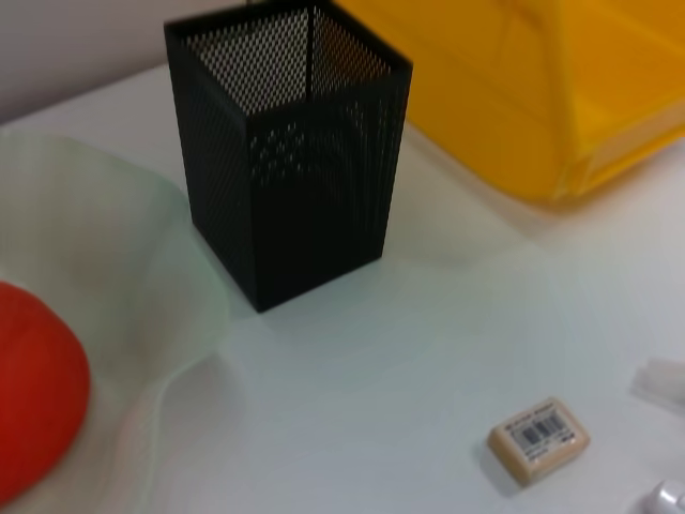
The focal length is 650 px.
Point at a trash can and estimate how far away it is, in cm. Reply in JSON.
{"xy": [272, 220], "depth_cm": 26.8}
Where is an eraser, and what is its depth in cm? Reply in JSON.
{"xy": [536, 441], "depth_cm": 25.8}
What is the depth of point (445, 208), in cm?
36.8
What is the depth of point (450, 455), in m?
0.267
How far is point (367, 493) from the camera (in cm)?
25.4
